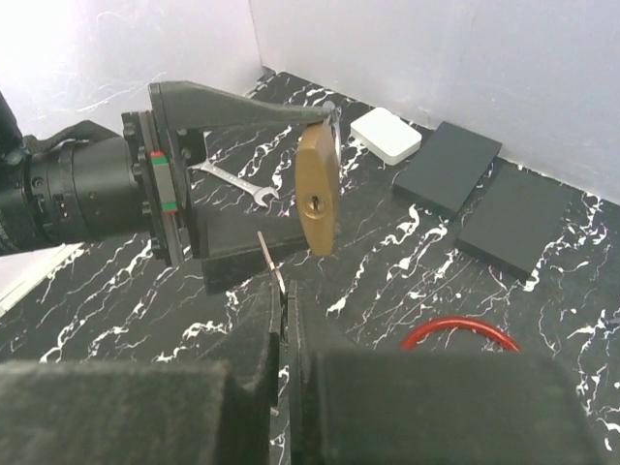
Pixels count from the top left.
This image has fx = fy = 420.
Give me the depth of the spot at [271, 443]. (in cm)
46.2 cm, roughly.
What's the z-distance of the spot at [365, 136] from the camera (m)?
Close to 0.700 m.
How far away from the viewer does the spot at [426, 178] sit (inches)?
I'd estimate 24.9 in.
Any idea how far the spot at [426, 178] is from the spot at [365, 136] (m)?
About 0.132 m apart.
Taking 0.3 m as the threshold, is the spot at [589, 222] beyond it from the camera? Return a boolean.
True
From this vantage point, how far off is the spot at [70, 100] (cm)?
Close to 58.8 cm.
